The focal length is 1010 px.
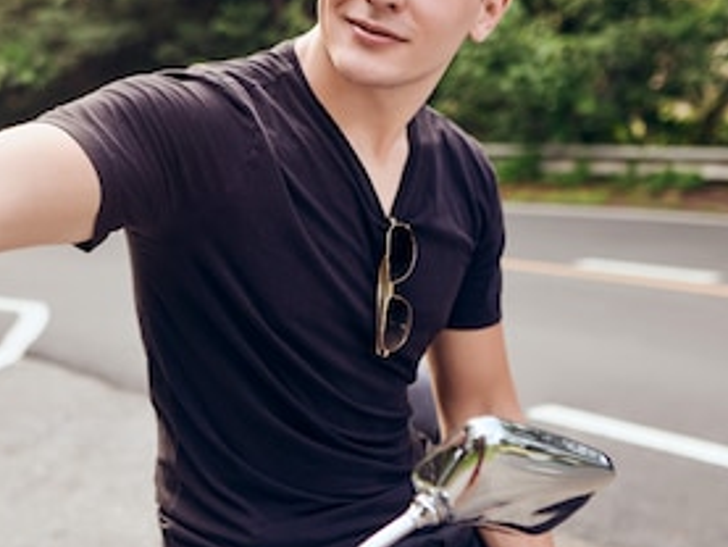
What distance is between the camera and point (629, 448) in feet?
15.7

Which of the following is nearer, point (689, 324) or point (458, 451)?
point (458, 451)

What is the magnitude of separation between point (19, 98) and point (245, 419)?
68.7ft

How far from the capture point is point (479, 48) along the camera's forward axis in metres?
13.9

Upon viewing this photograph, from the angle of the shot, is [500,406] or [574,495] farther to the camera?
[500,406]

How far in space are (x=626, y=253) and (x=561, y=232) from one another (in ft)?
4.09

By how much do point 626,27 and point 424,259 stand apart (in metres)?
12.9

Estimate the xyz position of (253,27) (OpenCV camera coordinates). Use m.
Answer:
(-1.95, -4.30, 17.58)

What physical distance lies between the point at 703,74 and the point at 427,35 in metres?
13.1

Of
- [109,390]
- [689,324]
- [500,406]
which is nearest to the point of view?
[500,406]

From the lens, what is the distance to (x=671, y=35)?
13.6m

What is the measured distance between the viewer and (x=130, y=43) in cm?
1825

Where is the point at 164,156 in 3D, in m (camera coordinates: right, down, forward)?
(-0.28, -0.17, 1.40)

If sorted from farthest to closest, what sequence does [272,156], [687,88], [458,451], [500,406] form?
[687,88], [500,406], [272,156], [458,451]

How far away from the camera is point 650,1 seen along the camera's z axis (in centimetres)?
1421

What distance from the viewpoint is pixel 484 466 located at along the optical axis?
1.10m

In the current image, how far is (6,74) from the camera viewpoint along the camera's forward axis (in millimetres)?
17910

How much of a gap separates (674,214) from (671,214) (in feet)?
0.10

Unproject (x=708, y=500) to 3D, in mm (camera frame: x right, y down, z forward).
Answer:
(1336, 900, 4246)

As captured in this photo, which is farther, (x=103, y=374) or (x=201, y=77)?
(x=103, y=374)

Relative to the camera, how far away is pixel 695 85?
46.4 feet

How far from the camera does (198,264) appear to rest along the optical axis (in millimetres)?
1472

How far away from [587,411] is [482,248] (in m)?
3.66
